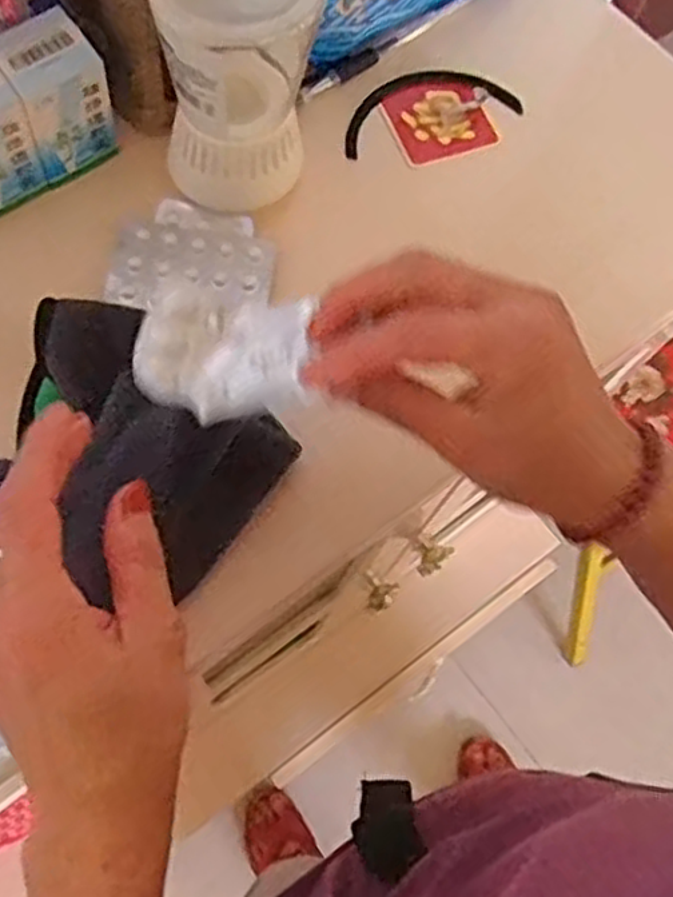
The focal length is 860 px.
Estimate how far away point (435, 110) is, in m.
0.498
